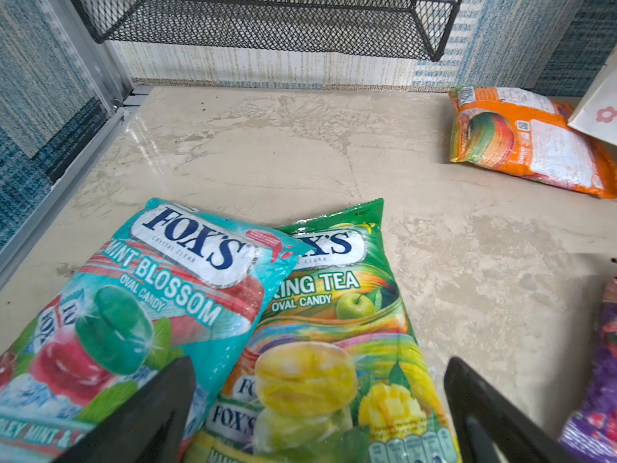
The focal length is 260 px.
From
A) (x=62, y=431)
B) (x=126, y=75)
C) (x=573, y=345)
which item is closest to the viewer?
(x=62, y=431)

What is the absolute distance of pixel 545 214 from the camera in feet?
0.75

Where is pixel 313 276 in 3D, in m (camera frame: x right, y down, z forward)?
(0.003, 0.026, 0.161)

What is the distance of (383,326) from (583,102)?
0.31 meters

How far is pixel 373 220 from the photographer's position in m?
0.20

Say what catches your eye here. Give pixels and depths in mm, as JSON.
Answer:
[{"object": "yellow-green packet", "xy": [321, 304], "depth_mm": 152}, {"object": "teal packet", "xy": [153, 288], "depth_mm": 144}]

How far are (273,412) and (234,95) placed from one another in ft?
1.13

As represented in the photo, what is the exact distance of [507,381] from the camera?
0.15 meters

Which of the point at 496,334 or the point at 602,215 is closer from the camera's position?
the point at 496,334

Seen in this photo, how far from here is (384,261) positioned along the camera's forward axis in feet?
0.59

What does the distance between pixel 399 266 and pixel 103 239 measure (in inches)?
9.23

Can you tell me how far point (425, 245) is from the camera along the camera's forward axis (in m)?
0.21

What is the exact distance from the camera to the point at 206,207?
23.2 centimetres

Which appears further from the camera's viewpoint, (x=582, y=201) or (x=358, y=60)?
(x=358, y=60)

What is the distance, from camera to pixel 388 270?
0.574 ft

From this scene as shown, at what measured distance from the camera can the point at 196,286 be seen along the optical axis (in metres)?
0.14

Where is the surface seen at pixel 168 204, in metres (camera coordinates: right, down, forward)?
(-0.099, -0.018, 0.187)

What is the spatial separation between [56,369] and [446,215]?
0.28 meters
